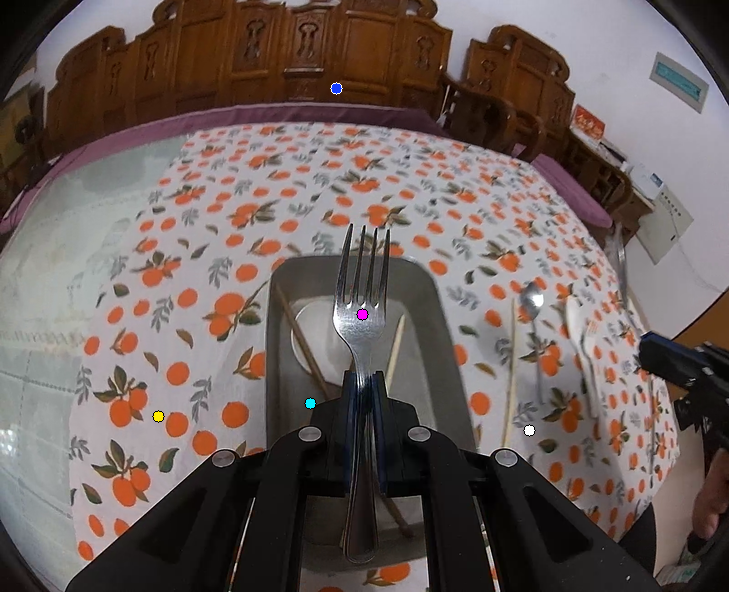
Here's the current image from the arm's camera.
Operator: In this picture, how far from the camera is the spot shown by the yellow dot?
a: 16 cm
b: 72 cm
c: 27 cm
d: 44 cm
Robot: a
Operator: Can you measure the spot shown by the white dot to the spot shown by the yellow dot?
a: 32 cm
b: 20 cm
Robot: a
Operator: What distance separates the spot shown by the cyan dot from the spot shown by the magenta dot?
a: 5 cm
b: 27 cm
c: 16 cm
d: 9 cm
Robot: d
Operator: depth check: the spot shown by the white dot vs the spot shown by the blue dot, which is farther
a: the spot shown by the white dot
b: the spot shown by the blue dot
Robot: b
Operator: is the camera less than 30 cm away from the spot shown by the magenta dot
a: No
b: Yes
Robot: b
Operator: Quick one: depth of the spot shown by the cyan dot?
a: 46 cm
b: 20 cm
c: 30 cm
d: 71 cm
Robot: b
